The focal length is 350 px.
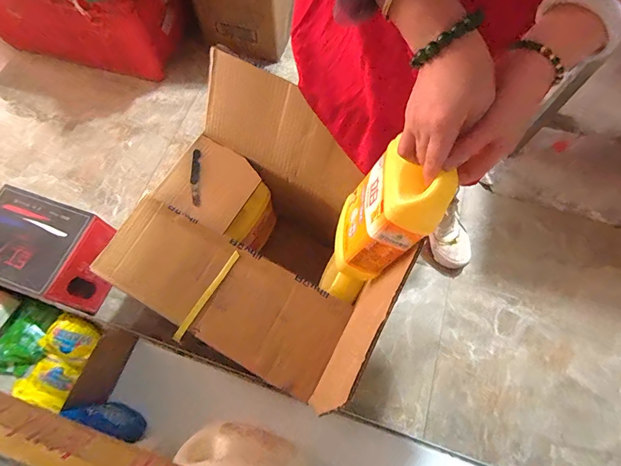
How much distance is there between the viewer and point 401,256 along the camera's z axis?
0.445m

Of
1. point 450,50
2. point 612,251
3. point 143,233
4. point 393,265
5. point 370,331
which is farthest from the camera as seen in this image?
point 612,251

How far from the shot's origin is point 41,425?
0.219 meters

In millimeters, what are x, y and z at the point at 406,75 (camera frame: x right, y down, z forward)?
(133, -218, 479)

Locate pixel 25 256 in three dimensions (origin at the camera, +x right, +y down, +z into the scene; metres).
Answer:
(-0.525, 0.043, 0.635)

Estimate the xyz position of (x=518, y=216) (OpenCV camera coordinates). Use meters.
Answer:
(0.526, -0.042, 0.871)

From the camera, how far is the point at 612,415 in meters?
0.708

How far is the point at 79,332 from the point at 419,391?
0.630 m

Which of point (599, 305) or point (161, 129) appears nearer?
point (599, 305)

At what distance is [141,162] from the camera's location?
2.950 feet

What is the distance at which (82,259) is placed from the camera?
26.00 inches

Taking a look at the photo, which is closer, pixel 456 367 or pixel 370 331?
pixel 370 331

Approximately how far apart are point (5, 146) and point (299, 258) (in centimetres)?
82.0

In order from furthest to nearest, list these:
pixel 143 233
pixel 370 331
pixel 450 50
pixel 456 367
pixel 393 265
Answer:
pixel 456 367 > pixel 143 233 > pixel 393 265 > pixel 370 331 > pixel 450 50

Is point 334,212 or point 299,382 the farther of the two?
point 334,212

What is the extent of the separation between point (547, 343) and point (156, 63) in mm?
1224

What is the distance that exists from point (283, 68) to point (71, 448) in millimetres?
1062

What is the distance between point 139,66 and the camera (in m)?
0.976

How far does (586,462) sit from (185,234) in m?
0.867

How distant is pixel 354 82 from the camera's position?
52.6cm

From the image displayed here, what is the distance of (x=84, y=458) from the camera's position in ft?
0.680

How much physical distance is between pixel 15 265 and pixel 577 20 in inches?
34.25

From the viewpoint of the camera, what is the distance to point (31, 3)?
0.834 m
